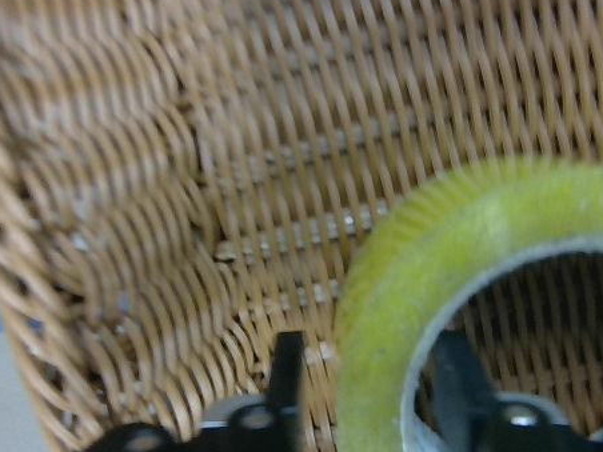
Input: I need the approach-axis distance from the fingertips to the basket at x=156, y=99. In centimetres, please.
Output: 3.8
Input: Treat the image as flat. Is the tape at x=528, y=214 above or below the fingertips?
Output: above
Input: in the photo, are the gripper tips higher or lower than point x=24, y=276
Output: lower
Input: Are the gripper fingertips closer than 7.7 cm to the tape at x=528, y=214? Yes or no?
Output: yes
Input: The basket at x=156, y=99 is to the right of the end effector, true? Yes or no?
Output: no
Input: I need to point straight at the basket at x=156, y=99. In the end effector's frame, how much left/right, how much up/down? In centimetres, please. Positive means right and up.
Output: -6.3, 6.7
